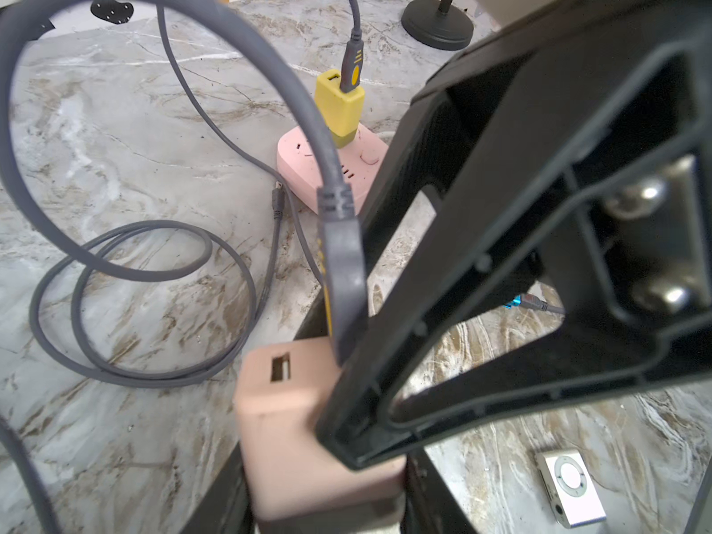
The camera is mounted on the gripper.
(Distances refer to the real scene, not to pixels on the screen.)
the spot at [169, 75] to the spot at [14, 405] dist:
335 mm
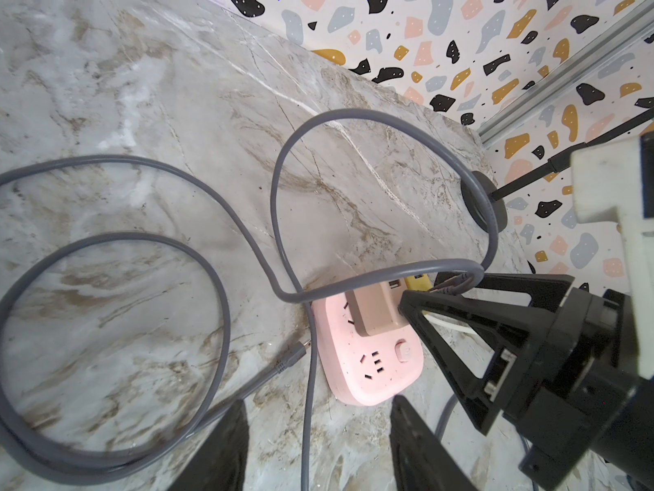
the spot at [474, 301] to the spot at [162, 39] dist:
340 mm
